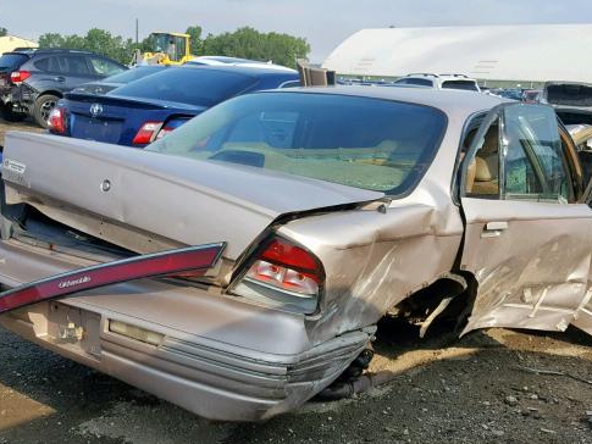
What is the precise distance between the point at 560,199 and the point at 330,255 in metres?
2.25

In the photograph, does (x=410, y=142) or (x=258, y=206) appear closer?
(x=258, y=206)

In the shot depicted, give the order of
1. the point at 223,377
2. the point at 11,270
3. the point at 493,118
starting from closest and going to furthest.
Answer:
the point at 223,377
the point at 11,270
the point at 493,118

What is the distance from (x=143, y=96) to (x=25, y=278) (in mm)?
4363

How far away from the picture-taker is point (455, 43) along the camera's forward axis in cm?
6329

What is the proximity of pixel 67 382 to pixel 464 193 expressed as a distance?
82.1 inches

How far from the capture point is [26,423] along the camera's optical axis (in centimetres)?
325

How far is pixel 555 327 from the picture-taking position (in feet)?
14.3

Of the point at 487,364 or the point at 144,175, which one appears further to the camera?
the point at 487,364

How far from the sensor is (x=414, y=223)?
123 inches

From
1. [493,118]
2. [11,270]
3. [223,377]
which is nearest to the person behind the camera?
[223,377]

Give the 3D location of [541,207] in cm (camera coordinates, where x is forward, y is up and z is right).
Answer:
(404, 7, 130)

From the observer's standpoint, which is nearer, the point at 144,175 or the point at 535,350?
the point at 144,175

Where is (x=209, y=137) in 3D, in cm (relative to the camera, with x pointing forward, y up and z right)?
(399, 44, -45)

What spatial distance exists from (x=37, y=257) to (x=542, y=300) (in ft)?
8.81

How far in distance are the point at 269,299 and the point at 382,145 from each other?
1.23m

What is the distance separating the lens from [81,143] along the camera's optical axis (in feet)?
10.8

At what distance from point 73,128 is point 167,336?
15.8ft

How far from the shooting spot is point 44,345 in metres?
3.05

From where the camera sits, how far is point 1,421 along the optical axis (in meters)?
3.26

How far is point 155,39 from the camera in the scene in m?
34.6

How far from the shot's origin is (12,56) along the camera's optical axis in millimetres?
16937

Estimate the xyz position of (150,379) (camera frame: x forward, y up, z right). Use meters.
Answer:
(2.73, -0.56, -0.52)
